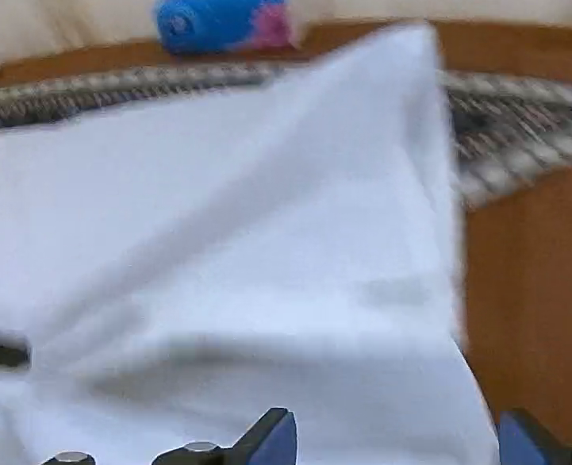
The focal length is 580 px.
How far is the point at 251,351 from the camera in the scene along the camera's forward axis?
29.6 cm

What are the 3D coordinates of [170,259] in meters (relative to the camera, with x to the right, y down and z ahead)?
(-0.069, 0.015, 0.348)

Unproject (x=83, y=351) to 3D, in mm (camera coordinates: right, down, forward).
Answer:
(-115, 63, 314)

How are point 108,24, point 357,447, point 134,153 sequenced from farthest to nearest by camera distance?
point 108,24 → point 134,153 → point 357,447

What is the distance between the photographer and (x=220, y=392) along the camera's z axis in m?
0.28

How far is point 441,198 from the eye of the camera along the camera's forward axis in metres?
0.34

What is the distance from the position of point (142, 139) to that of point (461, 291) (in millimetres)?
267

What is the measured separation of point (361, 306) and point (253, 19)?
28.9 centimetres

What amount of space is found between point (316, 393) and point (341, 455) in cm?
3.4

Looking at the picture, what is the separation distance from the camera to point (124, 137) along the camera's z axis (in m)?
0.45

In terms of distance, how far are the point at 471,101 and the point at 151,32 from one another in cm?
34.6

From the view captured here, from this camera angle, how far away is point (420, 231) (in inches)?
13.00

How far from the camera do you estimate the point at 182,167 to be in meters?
0.40

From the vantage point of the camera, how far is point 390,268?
316 millimetres

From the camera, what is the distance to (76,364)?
309 millimetres

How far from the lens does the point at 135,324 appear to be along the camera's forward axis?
32.1cm

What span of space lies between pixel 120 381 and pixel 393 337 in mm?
144

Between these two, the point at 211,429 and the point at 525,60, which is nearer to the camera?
the point at 211,429

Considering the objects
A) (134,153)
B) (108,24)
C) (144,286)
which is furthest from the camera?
(108,24)

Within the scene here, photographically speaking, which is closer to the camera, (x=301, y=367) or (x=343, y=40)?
(x=301, y=367)

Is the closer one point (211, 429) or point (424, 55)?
point (211, 429)

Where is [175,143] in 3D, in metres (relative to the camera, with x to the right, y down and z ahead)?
(-0.081, -0.065, 0.426)

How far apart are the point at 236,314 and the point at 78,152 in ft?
0.73
